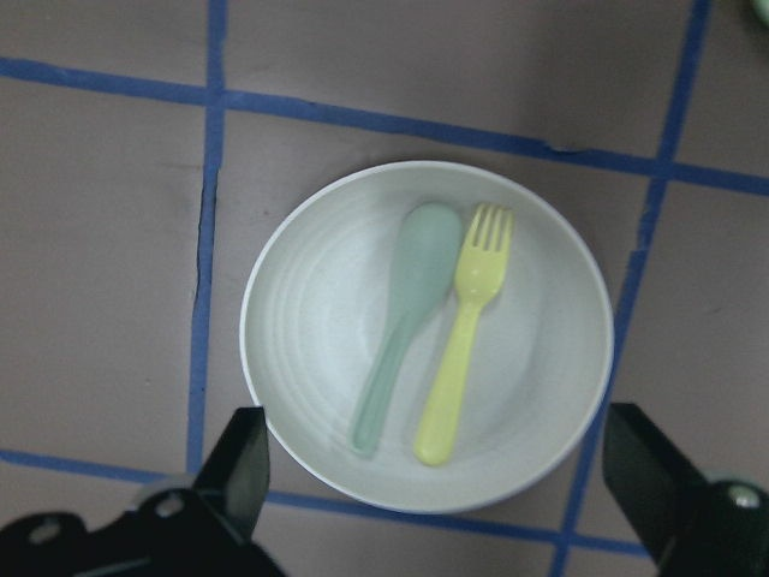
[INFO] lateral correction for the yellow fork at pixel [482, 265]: 0.033 m to the right.
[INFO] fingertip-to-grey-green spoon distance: 0.165 m.
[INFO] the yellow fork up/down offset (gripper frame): 0.020 m up.
